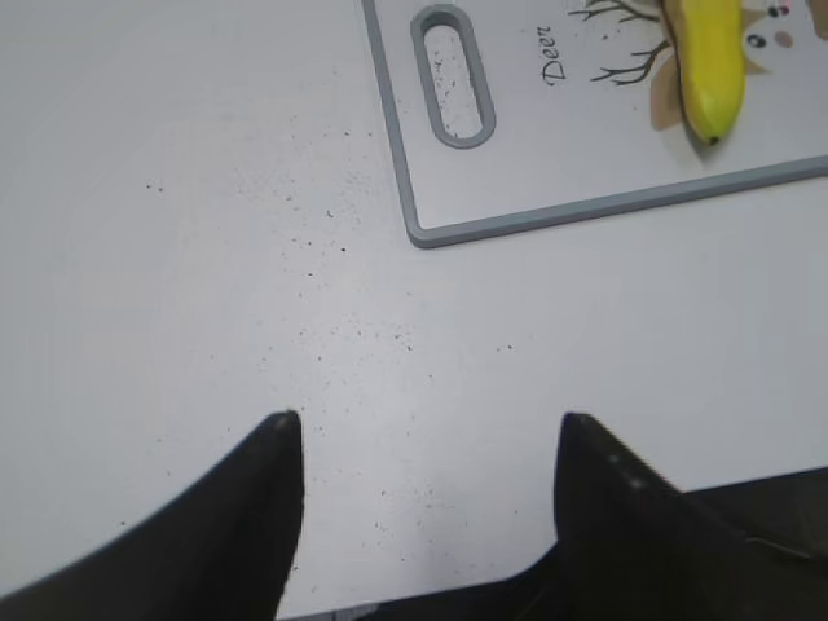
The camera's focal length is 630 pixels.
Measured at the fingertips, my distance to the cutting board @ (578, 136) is 32 cm.
